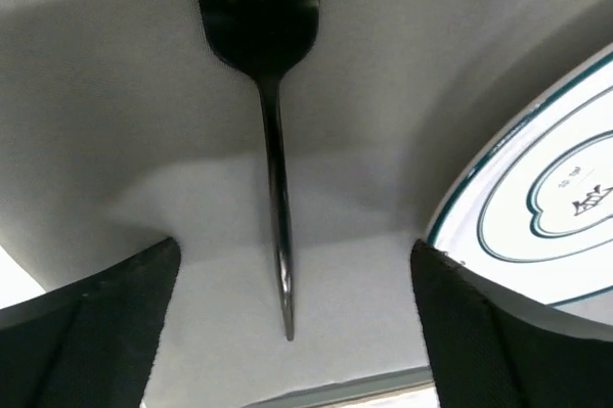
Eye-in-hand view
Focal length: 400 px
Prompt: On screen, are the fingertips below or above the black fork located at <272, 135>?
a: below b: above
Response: a

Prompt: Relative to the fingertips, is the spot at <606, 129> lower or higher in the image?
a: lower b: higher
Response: b

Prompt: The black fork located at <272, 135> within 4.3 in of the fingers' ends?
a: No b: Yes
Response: b

